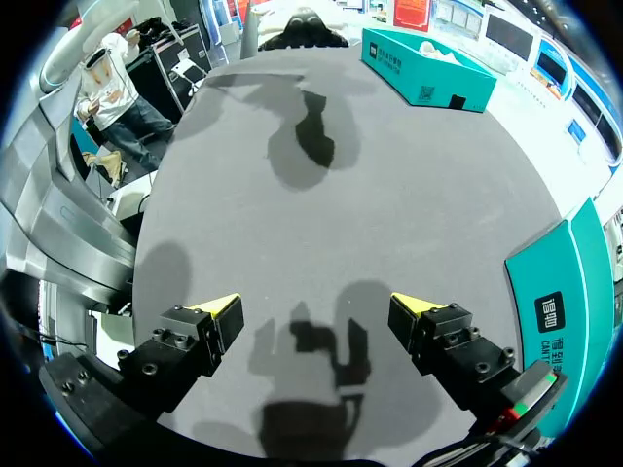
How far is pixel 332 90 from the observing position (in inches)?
17.48

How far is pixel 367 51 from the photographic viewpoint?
0.496 meters

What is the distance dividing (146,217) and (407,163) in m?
0.496

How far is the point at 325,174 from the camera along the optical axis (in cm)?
31.4

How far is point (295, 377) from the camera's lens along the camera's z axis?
18.7cm

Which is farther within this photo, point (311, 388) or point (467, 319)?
point (311, 388)

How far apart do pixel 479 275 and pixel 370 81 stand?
1.803 ft

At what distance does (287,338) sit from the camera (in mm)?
210

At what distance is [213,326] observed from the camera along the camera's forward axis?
0.239 feet

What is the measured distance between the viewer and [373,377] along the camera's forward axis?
0.592 ft

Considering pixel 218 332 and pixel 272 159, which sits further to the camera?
pixel 272 159

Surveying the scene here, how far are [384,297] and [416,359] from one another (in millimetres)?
161

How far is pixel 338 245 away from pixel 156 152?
67.23 inches

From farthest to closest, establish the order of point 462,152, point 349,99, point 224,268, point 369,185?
point 349,99 → point 462,152 → point 369,185 → point 224,268

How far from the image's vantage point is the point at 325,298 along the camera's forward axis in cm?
23.0

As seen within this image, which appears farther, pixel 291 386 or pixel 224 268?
pixel 224 268

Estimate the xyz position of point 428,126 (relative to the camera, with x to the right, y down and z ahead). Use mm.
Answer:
(246, -211, 364)

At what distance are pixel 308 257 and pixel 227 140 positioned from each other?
302mm

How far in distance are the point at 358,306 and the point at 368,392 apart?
4.33 inches

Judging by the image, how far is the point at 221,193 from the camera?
312 mm

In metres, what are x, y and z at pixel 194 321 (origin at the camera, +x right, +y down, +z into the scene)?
(-0.047, 0.038, 0.063)

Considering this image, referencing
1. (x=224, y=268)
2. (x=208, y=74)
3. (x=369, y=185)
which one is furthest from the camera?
(x=208, y=74)

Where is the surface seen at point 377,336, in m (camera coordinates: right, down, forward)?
(0.071, 0.129, 0.204)
